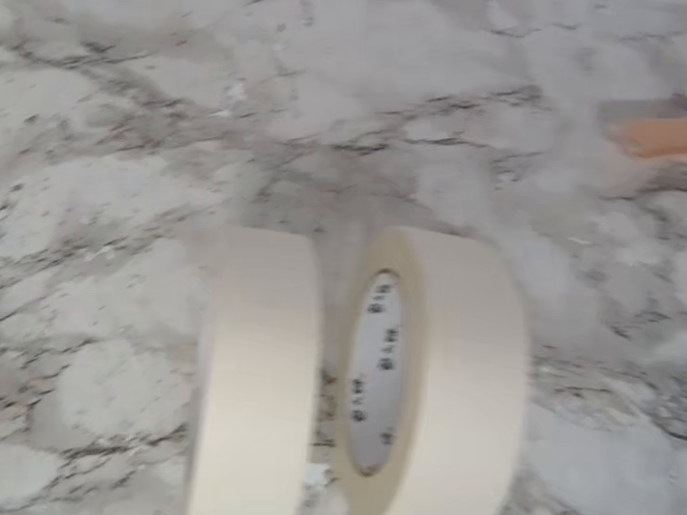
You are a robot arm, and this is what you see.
Of pixel <64, 86> and pixel <633, 187>, which lies nearer to the camera? Answer: pixel <64, 86>
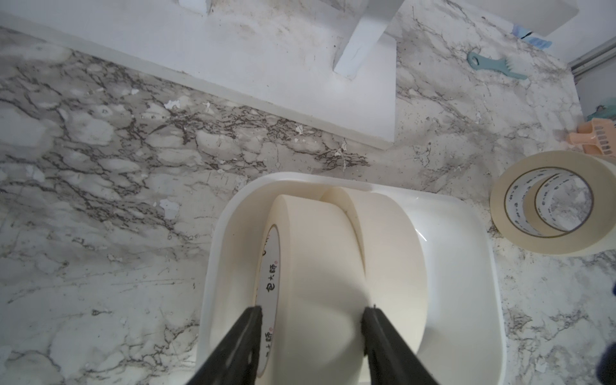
Of pixel <298, 118> and pixel <128, 149>, which lies nearer to the camera? Answer: pixel <128, 149>
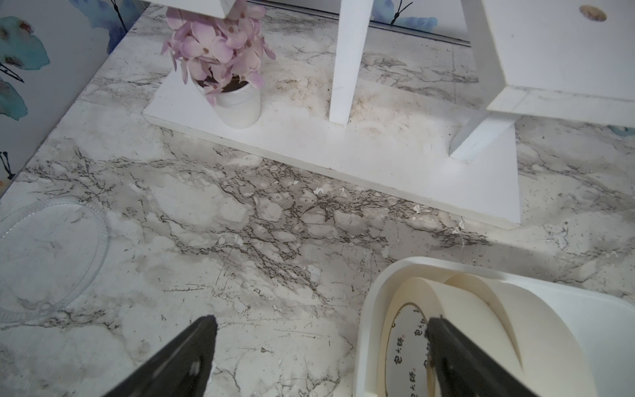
Of pixel <573, 110> and pixel <524, 227>, which lies nearer to the camera? Answer: pixel <573, 110>
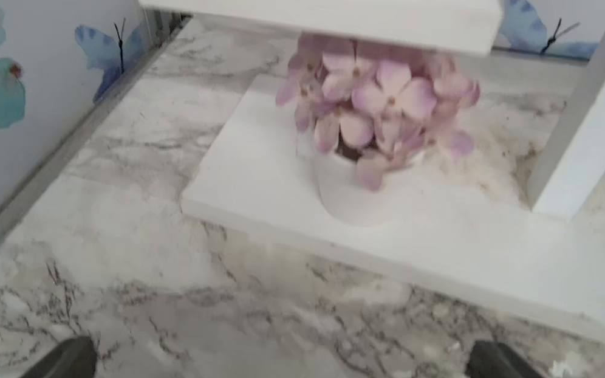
Of pixel <22, 112> and pixel <588, 151>, which lies nearer to the camera? Answer: pixel <588, 151>
